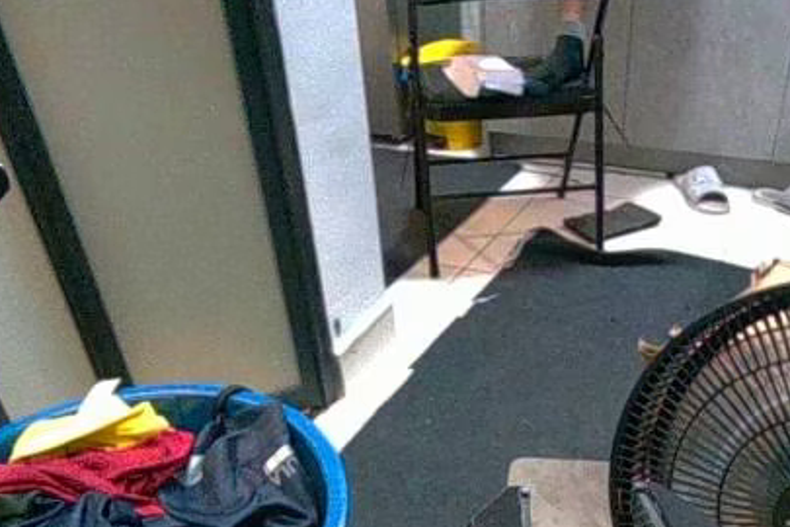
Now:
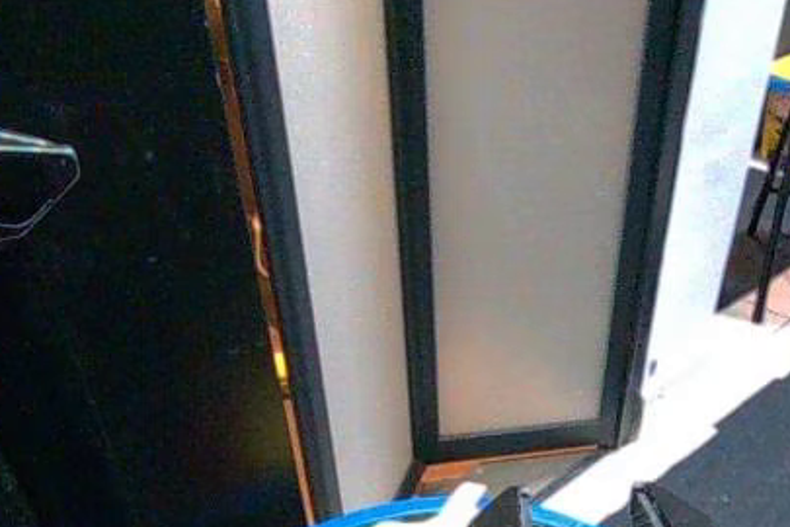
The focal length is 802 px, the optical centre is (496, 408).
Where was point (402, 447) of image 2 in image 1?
hidden
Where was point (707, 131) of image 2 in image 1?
[315, 110]
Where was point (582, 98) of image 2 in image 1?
[188, 94]
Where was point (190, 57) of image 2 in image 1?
out of view
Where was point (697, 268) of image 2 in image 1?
[349, 232]
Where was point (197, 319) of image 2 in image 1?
out of view
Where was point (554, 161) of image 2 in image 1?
[180, 154]
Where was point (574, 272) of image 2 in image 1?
[233, 252]
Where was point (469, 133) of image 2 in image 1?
[88, 140]
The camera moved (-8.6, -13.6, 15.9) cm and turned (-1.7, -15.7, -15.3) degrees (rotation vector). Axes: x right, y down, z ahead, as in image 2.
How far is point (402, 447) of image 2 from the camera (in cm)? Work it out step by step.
Same point in image 1: hidden, so can't triangulate
Depth by eye ~ 113.7 cm
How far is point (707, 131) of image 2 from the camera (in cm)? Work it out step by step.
Same point in image 1: (315, 110)
Lens distortion: small
With the camera's turn undone = (315, 110) rotated by (1.7, 15.7, 15.3) degrees = (622, 78)
Disparity in x = 622 - 707 = -85 px
Pixels from centre = 622 - 496 = 126 px
Depth = (focal length * move right - pixels from centre * move ahead) / disparity = (802 * (-8.6) - 126 * 15.9) / (-85) = (-6897.2 - 2003.4) / (-85) = -8900.6 / (-85) = 104.7 cm
